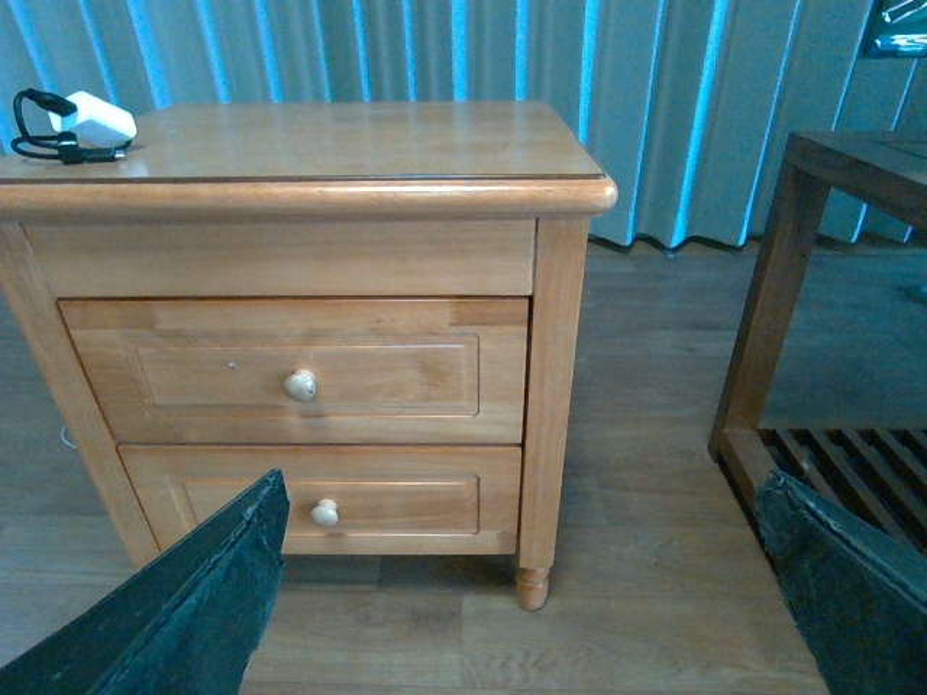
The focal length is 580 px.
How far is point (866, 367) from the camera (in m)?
1.136
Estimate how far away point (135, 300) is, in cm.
44.7
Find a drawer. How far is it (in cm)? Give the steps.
Location: (400, 369)
Endpoints: (86, 370), (525, 370)
Size in the image = 525 - 86 = 439 px
Actual size ≈ 36.7 cm
Depth = focal length * actual size / size in the image = 580 * 36.7 / 439 = 48.5 cm
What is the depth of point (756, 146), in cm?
151.3
